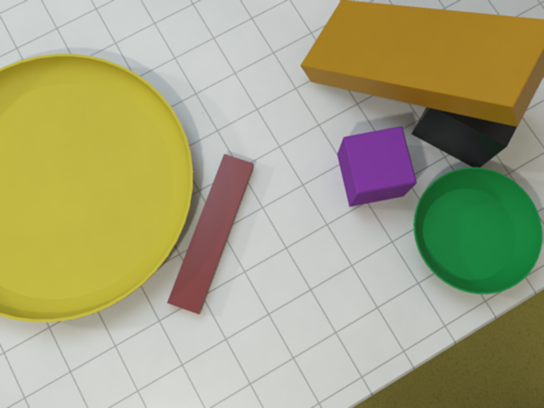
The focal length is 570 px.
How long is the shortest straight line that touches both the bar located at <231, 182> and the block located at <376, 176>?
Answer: 6.2 centimetres
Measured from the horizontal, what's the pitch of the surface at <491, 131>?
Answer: 0°
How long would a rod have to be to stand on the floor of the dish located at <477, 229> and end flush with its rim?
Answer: 1.7 centimetres
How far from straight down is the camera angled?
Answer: 13°
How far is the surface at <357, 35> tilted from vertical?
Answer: 58°
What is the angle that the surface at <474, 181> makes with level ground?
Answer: 57°
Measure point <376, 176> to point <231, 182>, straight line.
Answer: 10.3 centimetres
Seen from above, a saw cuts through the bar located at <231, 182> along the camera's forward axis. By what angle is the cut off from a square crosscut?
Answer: 71°
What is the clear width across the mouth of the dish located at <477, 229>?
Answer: 8.5 centimetres
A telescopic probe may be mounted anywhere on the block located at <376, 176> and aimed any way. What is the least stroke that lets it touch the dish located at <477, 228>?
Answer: 0.9 centimetres
